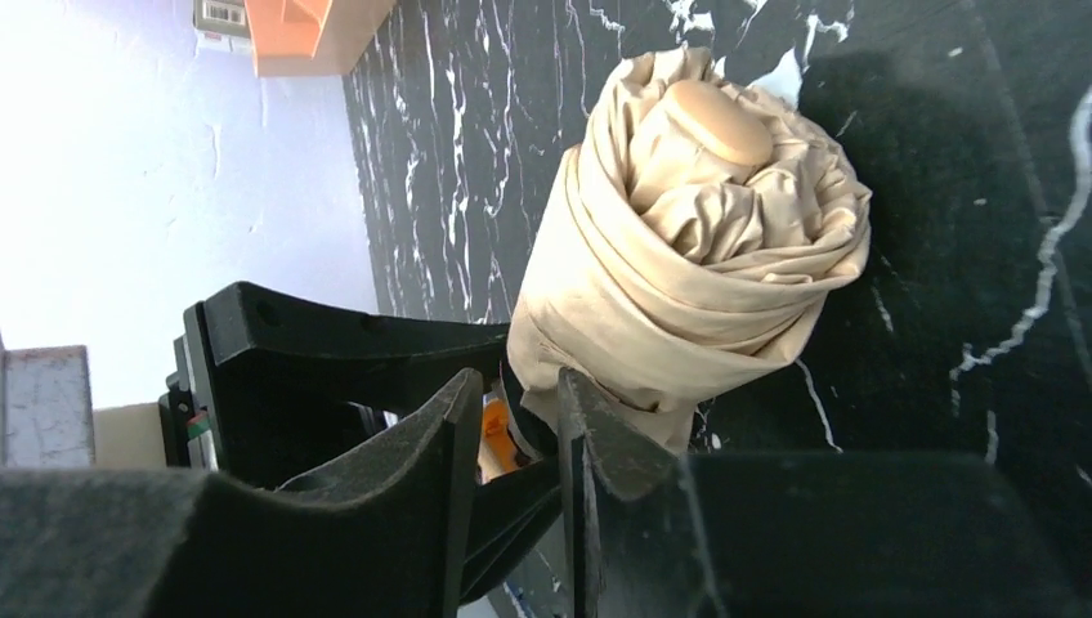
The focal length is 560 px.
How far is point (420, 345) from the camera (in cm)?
17.3
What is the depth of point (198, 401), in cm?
13.1
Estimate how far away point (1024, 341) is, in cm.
9.2
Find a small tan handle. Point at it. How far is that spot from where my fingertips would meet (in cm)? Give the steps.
Where the fingertips would meet: pixel (517, 381), depth ≈ 14.9 cm
Small tan handle: pixel (703, 110), depth ≈ 10.6 cm
Ahead = object depth - fingertip depth = 10.6 - 14.9 = -4.3 cm
Right of the fingertips ≈ 3.8 cm
Down from the fingertips ≈ -5.7 cm
Total distance = sqrt(ahead^2 + right^2 + down^2) = sqrt((-4.3)^2 + 3.8^2 + (-5.7)^2) = 8.1 cm
